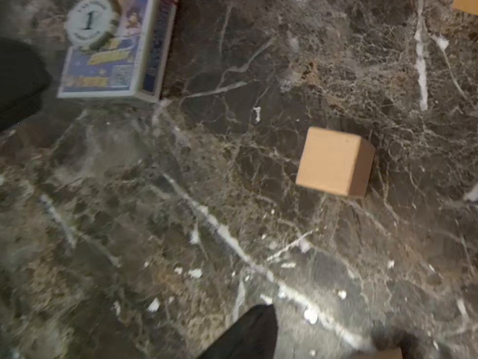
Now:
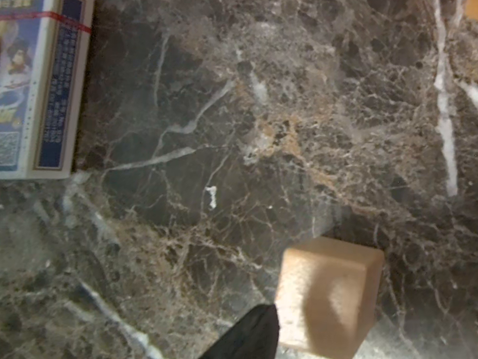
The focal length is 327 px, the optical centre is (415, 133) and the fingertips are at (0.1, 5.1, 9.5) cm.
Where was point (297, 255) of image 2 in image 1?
[314, 132]
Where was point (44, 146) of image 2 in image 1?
[146, 77]
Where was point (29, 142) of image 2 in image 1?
[138, 72]
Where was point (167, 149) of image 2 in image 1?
[227, 83]
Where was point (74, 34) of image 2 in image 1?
[167, 5]
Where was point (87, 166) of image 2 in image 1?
[170, 95]
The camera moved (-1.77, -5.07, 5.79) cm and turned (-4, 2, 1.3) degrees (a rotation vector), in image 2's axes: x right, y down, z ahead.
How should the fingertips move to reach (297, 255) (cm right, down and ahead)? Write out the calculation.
In image 1: (314, 132)
Lens distortion: small
With the camera's turn undone = (314, 132) rotated by (4, -2, -1.3) degrees = (301, 111)
Shift in y = 111 - 255 = -144 px
Pixels from centre = 111 - 133 = -22 px
Depth = (focal length · move down - pixels from centre · move ahead) / shift = (327 · (-5.07) - (-22) · 5.79) / (-144) = (-1657.89 - (-127.38)) / (-144) = -1530.51 / (-144) = 10.6 cm
Right of the camera ≈ -3.8 cm
Down from the camera ≈ 3.7 cm
From the fingertips = (right, down, depth) - fingertips = (-3.8, 3.7, 10.6) - (0.1, 5.1, 9.5) = (-3.9, -1.4, 1.1) cm
Between the fingers? no
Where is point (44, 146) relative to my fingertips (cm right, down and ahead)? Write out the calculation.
In image 1: (146, 77)
Lens distortion: small
With the camera's turn undone = (146, 77) rotated by (4, -2, -1.3) degrees = (121, 58)
Shift in y = 58 - 146 = -88 px
Pixels from centre = 58 - 133 = -75 px
Depth = (focal length · move down - pixels from centre · move ahead) / shift = (327 · (-5.07) - (-75) · 5.79) / (-88) = (-1657.89 - (-434.25)) / (-88) = -1223.64 / (-88) = 13.9 cm
Right of the camera = (x - centre x) · depth / focal length = (44 - 415) · 13.9 / 327 = -15.8 cm
Down from the camera = (y - centre y) · depth / focal length = (146 - 133) · 13.9 / 327 = 0.6 cm
From the fingertips = (right, down, depth) - fingertips = (-15.8, 0.6, 13.9) - (0.1, 5.1, 9.5) = (-15.9, -4.5, 4.4) cm
Between the fingers? no
